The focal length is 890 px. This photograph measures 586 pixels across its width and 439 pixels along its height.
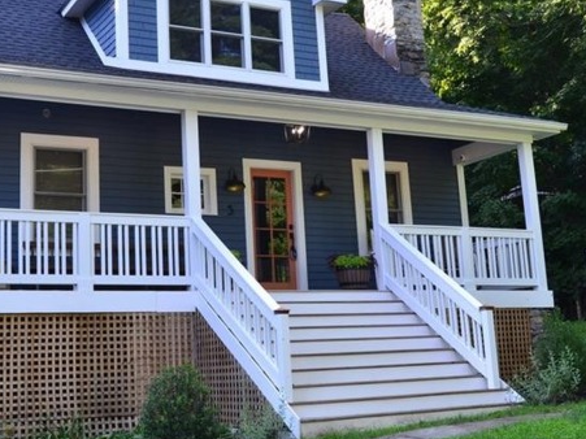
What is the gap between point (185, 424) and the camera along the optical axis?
8.38m

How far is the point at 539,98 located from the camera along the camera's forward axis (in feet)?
83.6

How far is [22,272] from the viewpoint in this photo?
9792 mm

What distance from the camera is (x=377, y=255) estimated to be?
39.9 ft

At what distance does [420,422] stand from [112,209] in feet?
17.5

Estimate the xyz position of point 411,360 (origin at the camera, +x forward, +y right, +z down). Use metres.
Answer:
(10.33, 1.34, 1.60)

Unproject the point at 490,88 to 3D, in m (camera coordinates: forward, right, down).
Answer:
(26.00, 5.69, -3.78)

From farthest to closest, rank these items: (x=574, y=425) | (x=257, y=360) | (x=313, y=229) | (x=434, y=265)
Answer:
(x=313, y=229) > (x=434, y=265) > (x=257, y=360) > (x=574, y=425)

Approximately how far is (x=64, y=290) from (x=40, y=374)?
4.68ft

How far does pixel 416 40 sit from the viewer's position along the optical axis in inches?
630

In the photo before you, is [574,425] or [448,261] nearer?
[574,425]

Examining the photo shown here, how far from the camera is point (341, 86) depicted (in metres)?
13.9

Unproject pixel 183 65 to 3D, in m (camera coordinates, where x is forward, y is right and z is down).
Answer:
(12.37, -1.53, -2.16)

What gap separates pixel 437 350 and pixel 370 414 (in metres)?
1.92

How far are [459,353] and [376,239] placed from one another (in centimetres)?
216

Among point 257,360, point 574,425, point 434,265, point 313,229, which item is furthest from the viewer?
point 313,229

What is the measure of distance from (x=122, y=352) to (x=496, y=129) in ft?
21.3

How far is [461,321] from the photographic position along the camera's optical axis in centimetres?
1075

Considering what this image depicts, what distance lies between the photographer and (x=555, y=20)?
23395mm

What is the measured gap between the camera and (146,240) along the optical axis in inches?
428

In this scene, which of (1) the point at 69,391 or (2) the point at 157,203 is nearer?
(1) the point at 69,391

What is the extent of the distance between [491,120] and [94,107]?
564cm

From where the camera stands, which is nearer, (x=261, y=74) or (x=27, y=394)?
(x=27, y=394)
